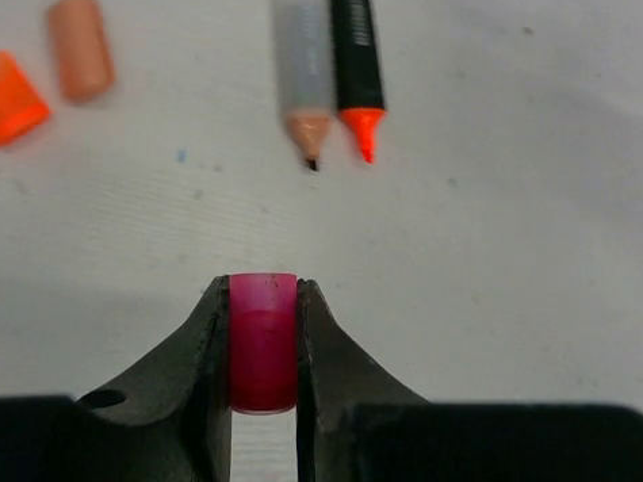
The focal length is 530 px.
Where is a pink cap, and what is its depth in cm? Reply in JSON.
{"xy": [263, 363], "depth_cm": 11.8}
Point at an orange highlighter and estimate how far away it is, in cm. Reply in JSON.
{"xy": [353, 31], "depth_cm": 27.6}
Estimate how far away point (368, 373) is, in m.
0.087
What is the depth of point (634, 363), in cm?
36.1
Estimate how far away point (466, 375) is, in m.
0.301
